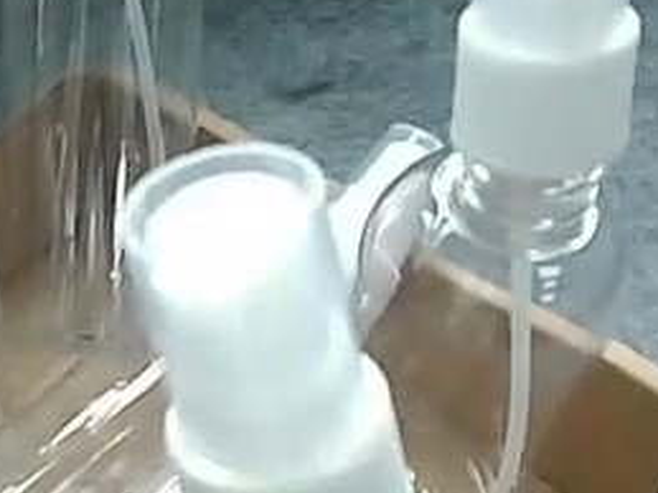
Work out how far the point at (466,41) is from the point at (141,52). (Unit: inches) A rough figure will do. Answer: 4 inches or so.
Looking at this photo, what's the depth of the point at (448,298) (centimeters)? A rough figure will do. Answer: Approximately 18 centimeters.
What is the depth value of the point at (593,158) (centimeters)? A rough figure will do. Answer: It's roughly 16 centimeters from the lens.
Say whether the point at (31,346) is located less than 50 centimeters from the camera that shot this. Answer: Yes.
